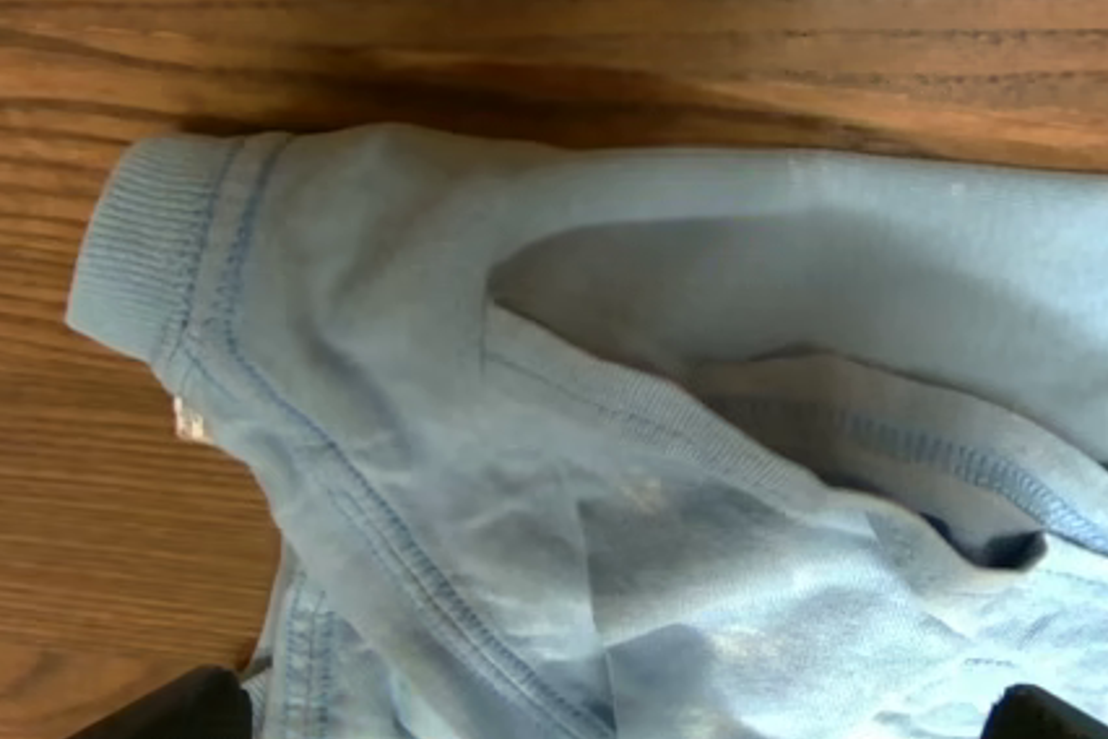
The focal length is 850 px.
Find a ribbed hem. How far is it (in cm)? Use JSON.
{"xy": [146, 230], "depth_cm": 14.1}
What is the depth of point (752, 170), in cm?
15.1
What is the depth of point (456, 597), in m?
0.17
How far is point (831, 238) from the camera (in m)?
0.16
